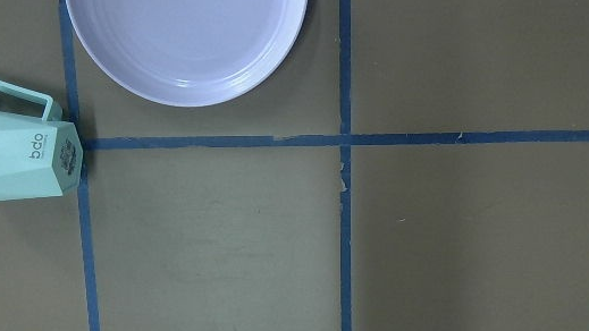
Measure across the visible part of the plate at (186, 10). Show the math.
Real size ≈ 19.1 cm
Edges: (70, 15), (303, 15)
Apparent size = 303 - 70 = 233 px
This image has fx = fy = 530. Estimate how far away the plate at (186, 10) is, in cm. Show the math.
Depth = focal length × real size / apparent size = 530 × 19.1 / 233 = 43.4 cm
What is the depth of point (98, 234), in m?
0.502
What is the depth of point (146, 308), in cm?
51.7
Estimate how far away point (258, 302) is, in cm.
51.2
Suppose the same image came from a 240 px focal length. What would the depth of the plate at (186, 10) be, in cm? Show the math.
Depth = focal length × real size / apparent size = 240 × 19.1 / 233 = 19.7 cm
